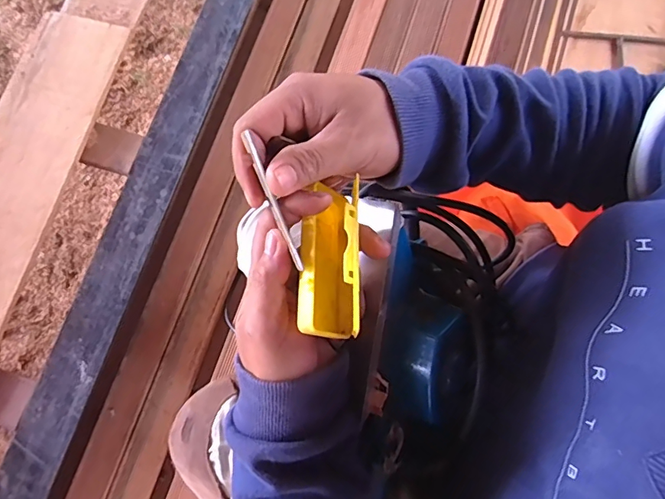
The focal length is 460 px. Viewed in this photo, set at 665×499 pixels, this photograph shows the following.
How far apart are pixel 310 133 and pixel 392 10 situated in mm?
949

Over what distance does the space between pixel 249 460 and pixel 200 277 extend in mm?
705

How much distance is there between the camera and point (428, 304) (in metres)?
0.341

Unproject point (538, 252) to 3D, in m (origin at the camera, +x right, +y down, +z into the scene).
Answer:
(0.211, 0.003, 0.471)

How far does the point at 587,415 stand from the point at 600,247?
0.377 ft

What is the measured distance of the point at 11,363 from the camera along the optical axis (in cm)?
168.3

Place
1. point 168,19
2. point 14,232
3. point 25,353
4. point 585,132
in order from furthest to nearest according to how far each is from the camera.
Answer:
point 168,19 > point 25,353 > point 14,232 > point 585,132

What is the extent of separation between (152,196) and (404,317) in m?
0.723

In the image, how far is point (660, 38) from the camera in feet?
2.419

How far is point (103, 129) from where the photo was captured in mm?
943

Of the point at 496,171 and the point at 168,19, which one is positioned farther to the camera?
the point at 168,19

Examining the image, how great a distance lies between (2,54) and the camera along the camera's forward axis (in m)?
2.009

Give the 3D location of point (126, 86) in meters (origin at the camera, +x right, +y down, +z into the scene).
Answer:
(-0.878, -0.695, 1.961)

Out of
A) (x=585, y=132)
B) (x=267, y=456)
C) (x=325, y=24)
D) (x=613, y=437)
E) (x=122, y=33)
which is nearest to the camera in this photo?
(x=613, y=437)

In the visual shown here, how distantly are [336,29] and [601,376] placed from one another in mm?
1003

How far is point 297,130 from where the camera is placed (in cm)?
26.9

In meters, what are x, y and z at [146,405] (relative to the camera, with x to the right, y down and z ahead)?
(-0.349, 0.293, 0.865)

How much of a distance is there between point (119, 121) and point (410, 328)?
1.944 m

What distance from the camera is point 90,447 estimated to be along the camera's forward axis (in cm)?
86.4

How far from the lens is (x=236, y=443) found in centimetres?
29.1

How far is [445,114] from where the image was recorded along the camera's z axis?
11.23 inches

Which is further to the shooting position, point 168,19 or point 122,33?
point 168,19
